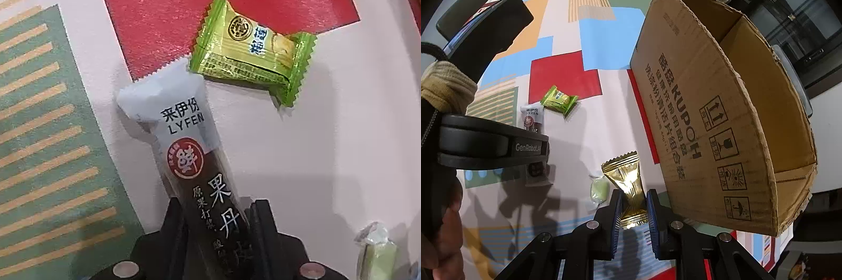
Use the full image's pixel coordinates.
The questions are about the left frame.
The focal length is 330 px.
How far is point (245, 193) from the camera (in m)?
0.132
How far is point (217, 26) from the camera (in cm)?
11.9
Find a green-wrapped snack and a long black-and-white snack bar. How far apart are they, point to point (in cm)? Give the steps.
Green-wrapped snack: pixel (252, 51), depth ≈ 11.9 cm
Long black-and-white snack bar: pixel (193, 160), depth ≈ 11.1 cm
Difference in the image plane ≈ 4.4 cm
Depth difference = 11.9 - 11.1 = 0.8 cm
Straight-line distance = √(difference in the image plane² + depth difference²) = √(4.4² + 0.8²) = 4.5 cm
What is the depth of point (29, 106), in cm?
11.2
